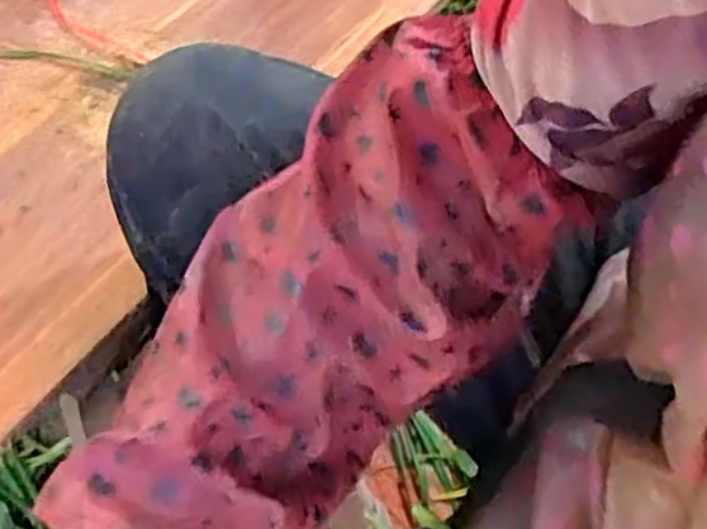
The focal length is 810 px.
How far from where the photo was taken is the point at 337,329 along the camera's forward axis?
0.996ft

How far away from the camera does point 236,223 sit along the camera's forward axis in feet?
1.085

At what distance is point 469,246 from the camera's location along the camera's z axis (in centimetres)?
30.5

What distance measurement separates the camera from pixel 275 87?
42.3 centimetres

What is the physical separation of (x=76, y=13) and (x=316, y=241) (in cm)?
47.6

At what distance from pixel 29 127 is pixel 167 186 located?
0.829ft

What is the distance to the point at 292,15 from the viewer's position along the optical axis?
69.0 cm

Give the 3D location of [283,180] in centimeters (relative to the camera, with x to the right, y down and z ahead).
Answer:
(-3.1, -3.7, 35.3)

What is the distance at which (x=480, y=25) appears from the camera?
0.956 feet

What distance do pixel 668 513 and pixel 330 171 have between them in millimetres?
184

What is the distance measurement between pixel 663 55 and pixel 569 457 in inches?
7.75

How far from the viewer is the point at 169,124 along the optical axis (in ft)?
1.311

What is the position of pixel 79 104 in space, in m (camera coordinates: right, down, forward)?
(-0.216, -0.126, 0.610)

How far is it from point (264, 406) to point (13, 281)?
29.0 cm

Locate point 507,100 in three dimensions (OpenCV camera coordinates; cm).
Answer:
(5.2, -5.7, 28.5)

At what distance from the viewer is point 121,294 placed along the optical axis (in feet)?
1.742

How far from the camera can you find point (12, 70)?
24.37 inches
